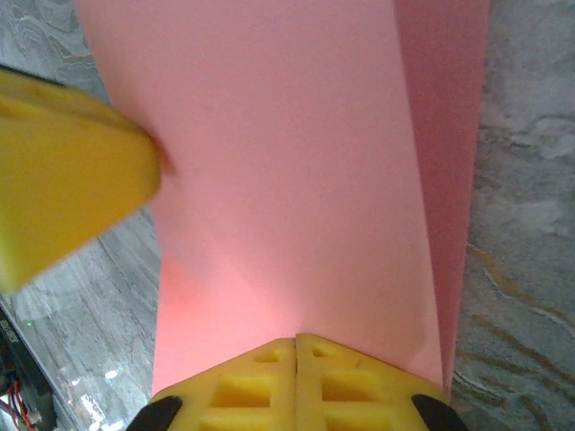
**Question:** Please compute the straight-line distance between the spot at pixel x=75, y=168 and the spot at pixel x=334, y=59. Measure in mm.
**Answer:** 55

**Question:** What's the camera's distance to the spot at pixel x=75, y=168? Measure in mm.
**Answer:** 76

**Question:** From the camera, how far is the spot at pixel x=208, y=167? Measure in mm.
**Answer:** 100

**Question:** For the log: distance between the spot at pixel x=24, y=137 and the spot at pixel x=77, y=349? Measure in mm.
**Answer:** 217

